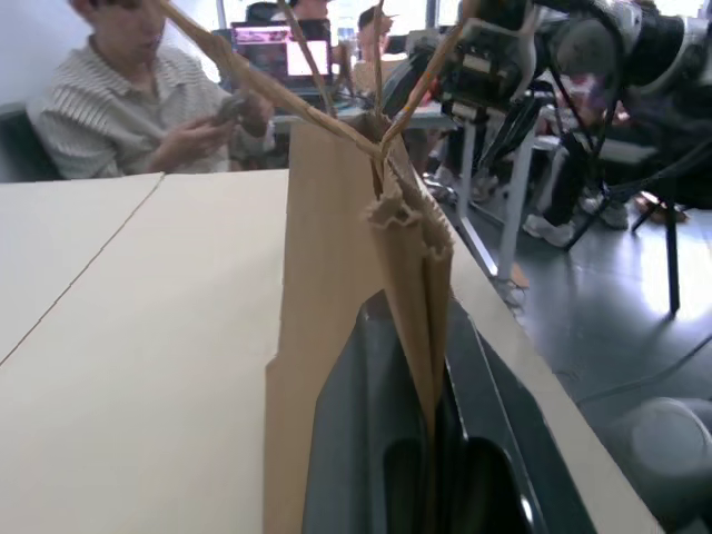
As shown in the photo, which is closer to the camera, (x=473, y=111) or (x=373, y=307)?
(x=373, y=307)

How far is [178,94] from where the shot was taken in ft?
3.250

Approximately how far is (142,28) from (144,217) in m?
0.534

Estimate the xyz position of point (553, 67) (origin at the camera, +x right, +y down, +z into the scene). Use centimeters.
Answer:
(15.7, -16.0, 34.0)

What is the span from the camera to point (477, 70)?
1.034 feet

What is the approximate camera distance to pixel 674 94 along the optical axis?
34.8 centimetres

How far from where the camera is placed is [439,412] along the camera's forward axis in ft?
0.205

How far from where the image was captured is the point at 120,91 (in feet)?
2.986

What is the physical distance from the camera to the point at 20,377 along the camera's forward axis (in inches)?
12.25

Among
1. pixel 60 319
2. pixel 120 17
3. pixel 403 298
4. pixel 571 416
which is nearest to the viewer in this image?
pixel 403 298

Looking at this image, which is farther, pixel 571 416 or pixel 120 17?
pixel 120 17

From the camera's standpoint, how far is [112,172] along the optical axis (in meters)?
0.938

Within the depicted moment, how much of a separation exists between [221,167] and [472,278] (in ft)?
2.509

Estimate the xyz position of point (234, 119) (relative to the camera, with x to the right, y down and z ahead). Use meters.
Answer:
(-0.256, -0.326, 0.940)

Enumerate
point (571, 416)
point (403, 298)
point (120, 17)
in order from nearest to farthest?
point (403, 298), point (571, 416), point (120, 17)

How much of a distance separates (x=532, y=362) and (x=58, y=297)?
41.7 centimetres

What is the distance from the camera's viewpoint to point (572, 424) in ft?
0.844

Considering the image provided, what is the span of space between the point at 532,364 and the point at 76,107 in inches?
38.50

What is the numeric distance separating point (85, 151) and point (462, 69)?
86.9 cm

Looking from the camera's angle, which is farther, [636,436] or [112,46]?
[112,46]

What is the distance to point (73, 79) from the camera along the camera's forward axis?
2.901 ft

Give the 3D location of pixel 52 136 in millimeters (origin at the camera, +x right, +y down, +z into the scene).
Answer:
(-612, -276, 886)

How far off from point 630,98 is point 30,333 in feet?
1.762
